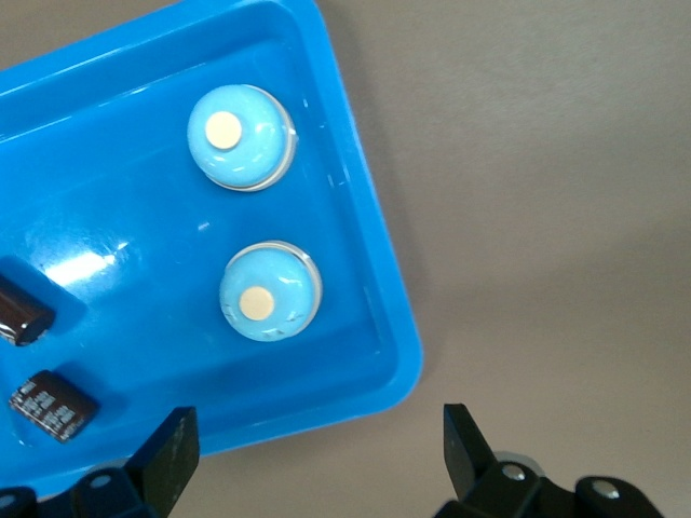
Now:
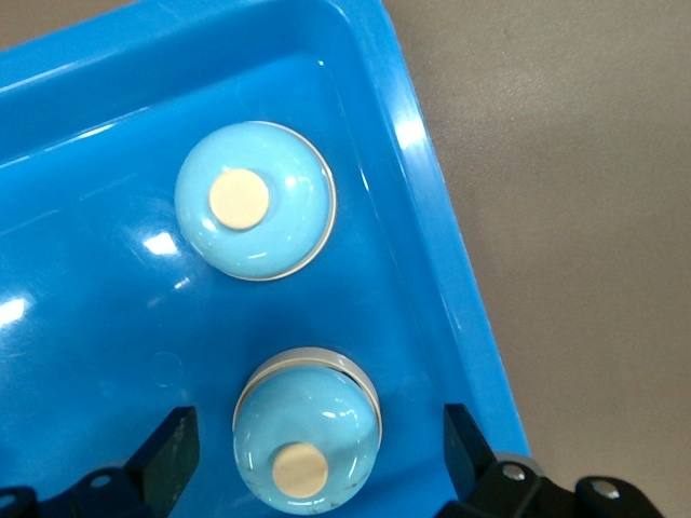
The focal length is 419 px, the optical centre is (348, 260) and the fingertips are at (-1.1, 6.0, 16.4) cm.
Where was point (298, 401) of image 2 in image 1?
[259, 264]
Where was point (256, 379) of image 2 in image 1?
[238, 256]
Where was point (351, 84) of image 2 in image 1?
[301, 60]
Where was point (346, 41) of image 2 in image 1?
[294, 31]
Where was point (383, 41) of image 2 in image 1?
[318, 31]
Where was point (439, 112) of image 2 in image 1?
[367, 80]
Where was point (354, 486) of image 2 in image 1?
[293, 320]
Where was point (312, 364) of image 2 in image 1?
[275, 247]
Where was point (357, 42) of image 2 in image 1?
[301, 32]
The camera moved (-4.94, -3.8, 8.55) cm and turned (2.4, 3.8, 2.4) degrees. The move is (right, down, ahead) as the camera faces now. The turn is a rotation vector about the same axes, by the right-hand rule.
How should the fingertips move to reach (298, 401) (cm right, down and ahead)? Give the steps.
Same point in image 1: (259, 264)
Lens distortion: small
Corrected for the turn = (259, 264) rotated by (-2.4, -3.8, -2.4) degrees = (230, 286)
Shift in y = 286 − 401 = -115 px
Pixels from centre = 286 − 260 = 26 px
Depth = (focal length × move down − pixels from centre × move ahead) ÷ shift = (419 × (-3.8) − 26 × 8.55) ÷ (-115) = (-1592.2 − 222.3) ÷ (-115) = -1814.5 ÷ (-115) = 15.8 cm
Right of the camera = (x − centre x) × depth ÷ focal length = (298 − 348) × 15.8 ÷ 419 = -1.9 cm
Down from the camera = (y − centre y) × depth ÷ focal length = (401 − 260) × 15.8 ÷ 419 = 5.3 cm
From the fingertips = (right, down, depth) − fingertips = (-1.9, 5.3, 15.8) − (-1.1, 6.0, 16.4) = (-0.8, -0.7, -0.6) cm
Between the fingers? yes
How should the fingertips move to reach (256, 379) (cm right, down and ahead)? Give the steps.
Same point in image 1: (238, 256)
Lens distortion: small
Corrected for the turn = (238, 256) rotated by (-2.4, -3.8, -2.4) degrees = (208, 279)
Shift in y = 279 − 379 = -100 px
Pixels from centre = 279 − 260 = 19 px
Depth = (focal length × move down − pixels from centre × move ahead) ÷ shift = (419 × (-3.8) − 19 × 8.55) ÷ (-100) = (-1592.2 − 162.45) ÷ (-100) = -1754.65 ÷ (-100) = 17.5 cm
Right of the camera = (x − centre x) × depth ÷ focal length = (256 − 348) × 17.5 ÷ 419 = -3.8 cm
Down from the camera = (y − centre y) × depth ÷ focal length = (379 − 260) × 17.5 ÷ 419 = 5.0 cm
From the fingertips = (right, down, depth) − fingertips = (-3.8, 5.0, 17.5) − (-1.1, 6.0, 16.4) = (-2.7, -1.0, 1.1) cm
Between the fingers? maybe
